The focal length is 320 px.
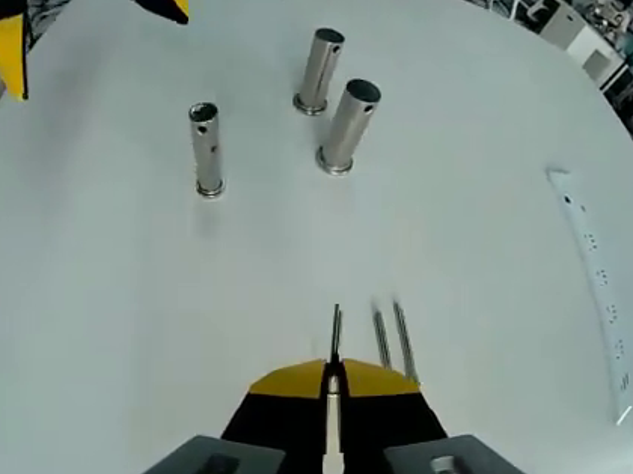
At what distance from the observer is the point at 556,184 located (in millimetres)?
277

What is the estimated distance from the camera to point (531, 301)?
206mm

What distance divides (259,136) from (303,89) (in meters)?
0.048

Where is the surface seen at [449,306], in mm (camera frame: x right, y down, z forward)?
(85, 45, 190)

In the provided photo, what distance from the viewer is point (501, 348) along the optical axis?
18.6cm

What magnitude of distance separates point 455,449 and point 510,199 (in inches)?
9.86

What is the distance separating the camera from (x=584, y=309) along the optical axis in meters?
0.218

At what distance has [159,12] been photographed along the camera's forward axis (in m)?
0.148

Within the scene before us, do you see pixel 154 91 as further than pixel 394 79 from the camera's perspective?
No

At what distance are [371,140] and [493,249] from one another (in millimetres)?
125

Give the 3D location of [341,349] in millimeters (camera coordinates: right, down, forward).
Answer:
(13, 61, 165)

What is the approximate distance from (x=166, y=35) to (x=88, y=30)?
11.0 centimetres

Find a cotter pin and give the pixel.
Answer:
(338, 331)

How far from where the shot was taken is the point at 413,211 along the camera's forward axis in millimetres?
213

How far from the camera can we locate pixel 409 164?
0.229 metres

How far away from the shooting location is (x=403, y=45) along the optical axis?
0.308 m

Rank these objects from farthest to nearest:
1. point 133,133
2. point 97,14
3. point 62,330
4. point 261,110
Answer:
point 97,14 > point 261,110 > point 133,133 > point 62,330
